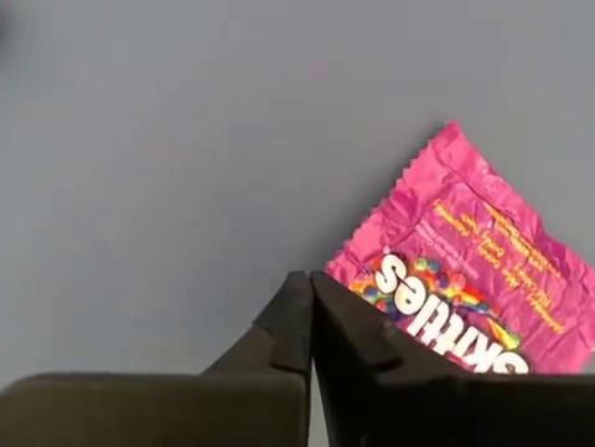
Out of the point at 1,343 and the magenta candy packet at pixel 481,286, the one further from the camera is the magenta candy packet at pixel 481,286.
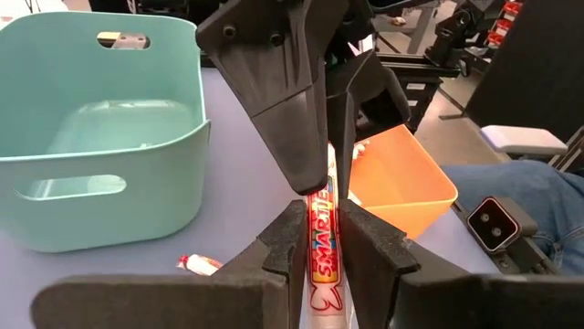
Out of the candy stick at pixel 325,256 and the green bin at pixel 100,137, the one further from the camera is the green bin.
